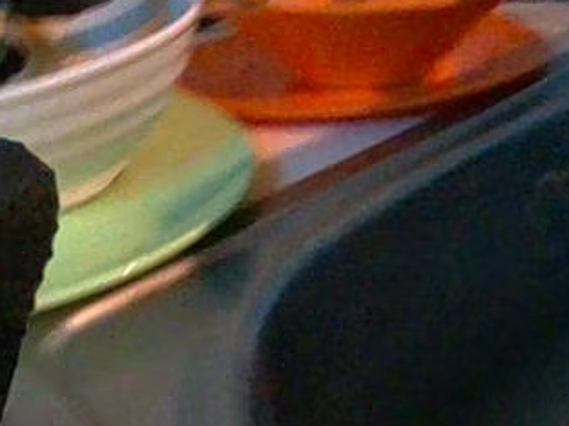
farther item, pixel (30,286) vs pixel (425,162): Pixel (425,162)
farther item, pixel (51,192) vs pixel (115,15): Pixel (115,15)
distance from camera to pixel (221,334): 22.9cm
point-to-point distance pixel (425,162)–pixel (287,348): 12.0cm
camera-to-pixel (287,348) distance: 24.6cm
